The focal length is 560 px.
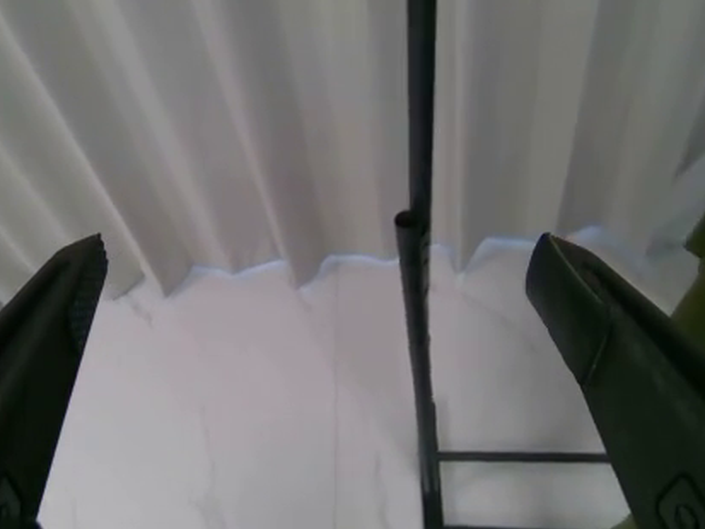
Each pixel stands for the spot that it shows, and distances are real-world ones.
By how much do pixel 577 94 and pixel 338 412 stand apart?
80.6 cm

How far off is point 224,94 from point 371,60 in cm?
31.6

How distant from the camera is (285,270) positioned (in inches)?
59.30

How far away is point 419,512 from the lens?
1079mm

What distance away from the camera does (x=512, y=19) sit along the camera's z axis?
1.023 meters

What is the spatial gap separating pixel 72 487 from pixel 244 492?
40.5 centimetres

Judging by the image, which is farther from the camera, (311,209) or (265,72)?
(311,209)

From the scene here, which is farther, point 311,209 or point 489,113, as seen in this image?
point 311,209

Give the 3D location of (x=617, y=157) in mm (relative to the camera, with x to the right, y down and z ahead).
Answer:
(567, -232, 1291)

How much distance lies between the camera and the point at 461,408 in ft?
3.962

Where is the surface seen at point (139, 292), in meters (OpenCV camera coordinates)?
(-0.607, 0.080, 1.510)

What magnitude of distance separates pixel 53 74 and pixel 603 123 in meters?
1.125

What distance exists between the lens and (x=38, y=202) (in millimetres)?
1257

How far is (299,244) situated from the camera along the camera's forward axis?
142.0cm

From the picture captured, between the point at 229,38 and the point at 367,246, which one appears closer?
the point at 229,38

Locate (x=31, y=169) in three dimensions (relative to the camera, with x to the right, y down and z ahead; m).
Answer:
(-0.740, -0.221, 1.189)

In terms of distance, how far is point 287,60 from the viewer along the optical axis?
44.56 inches

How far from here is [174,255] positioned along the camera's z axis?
147.8 centimetres

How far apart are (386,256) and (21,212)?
3.090ft

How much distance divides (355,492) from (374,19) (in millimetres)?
906

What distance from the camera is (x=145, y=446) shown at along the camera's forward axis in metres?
1.212
